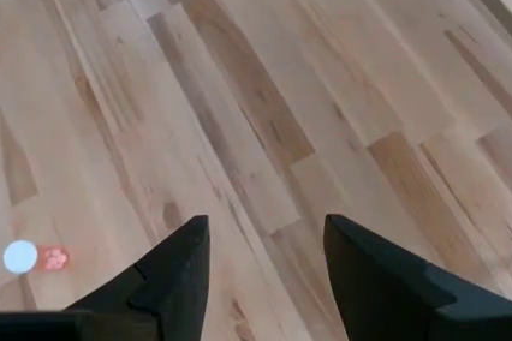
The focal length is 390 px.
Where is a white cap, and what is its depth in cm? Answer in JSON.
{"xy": [21, 252], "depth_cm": 32.0}
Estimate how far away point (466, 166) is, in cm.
36.0
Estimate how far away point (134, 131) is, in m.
0.40
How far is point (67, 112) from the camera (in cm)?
41.8
